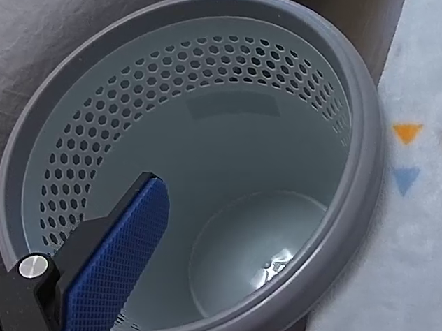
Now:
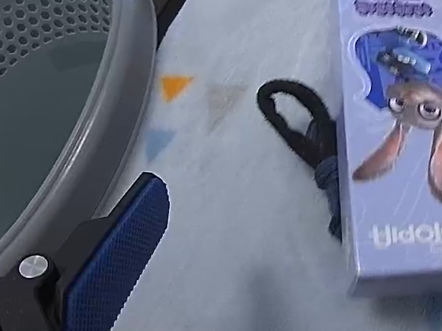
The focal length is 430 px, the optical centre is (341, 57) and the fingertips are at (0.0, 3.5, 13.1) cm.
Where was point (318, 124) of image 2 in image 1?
out of view
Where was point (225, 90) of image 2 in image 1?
out of view
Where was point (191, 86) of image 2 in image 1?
[423, 133]
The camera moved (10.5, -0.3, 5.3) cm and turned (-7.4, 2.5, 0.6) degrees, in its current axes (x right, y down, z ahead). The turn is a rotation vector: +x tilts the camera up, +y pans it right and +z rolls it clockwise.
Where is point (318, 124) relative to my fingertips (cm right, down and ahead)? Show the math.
In image 1: out of view, so can't triangulate
Depth ≈ 16.5 cm
Right of the camera = (x − centre x) × depth / focal length = (318 − 341) × 16.5 / 430 = -0.9 cm
Down from the camera = (y − centre y) × depth / focal length = (124 − 57) × 16.5 / 430 = 2.6 cm
Offset = (right, down, depth) − fingertips = (-0.9, 2.6, 16.5) − (0.0, 3.5, 13.1) = (-0.9, -0.9, 3.4) cm
Between the fingers? no
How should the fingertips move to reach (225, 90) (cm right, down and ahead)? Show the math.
In image 1: out of view, so can't triangulate
Depth ≈ 18.9 cm
Right of the camera ≈ -5.3 cm
Down from the camera ≈ 1.5 cm
Offset = (right, down, depth) − fingertips = (-5.3, 1.5, 18.9) − (0.0, 3.5, 13.1) = (-5.3, -2.0, 5.8) cm
Between the fingers? no
